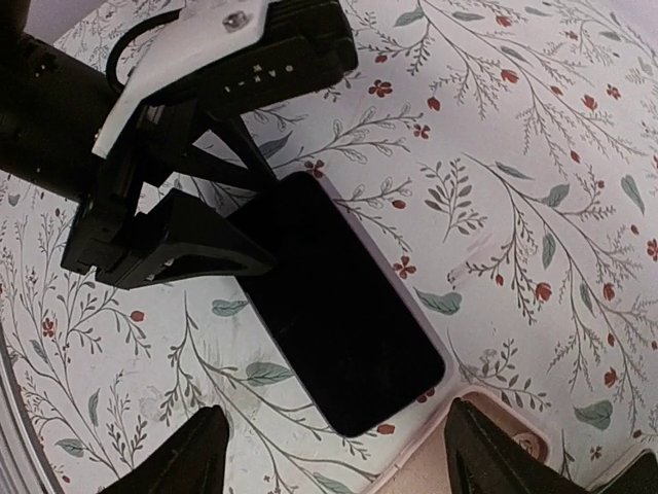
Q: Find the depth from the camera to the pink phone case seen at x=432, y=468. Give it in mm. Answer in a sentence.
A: The distance from the camera to the pink phone case seen at x=432, y=468 is 162mm.
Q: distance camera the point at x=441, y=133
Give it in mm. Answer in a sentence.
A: Seen from the camera, the point at x=441, y=133 lies at a depth of 217mm.
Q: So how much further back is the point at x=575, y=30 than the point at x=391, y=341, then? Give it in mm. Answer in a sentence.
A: Along the optical axis, the point at x=575, y=30 is offset behind the point at x=391, y=341 by 59mm.
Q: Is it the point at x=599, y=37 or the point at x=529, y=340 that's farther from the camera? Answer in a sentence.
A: Given the point at x=599, y=37 and the point at x=529, y=340, the farther one from the lens is the point at x=599, y=37.
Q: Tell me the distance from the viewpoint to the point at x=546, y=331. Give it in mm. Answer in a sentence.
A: The camera is separated from the point at x=546, y=331 by 176mm.
